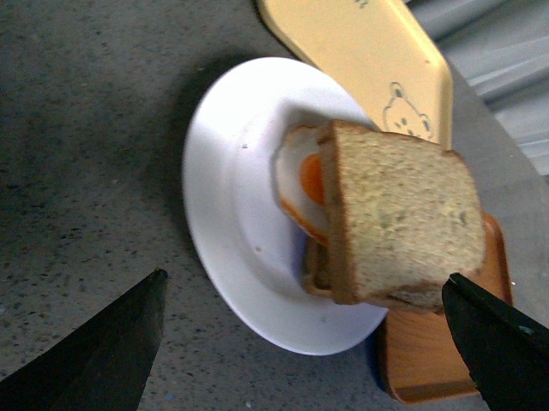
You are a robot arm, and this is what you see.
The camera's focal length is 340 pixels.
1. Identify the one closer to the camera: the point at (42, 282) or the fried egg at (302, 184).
point at (42, 282)
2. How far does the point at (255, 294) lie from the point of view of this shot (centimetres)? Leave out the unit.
19.3
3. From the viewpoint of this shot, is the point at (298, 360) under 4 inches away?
no
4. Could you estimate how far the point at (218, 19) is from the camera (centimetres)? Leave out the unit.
25.1
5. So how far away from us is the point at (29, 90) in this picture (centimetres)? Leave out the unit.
16.3
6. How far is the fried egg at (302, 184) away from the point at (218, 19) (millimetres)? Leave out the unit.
138
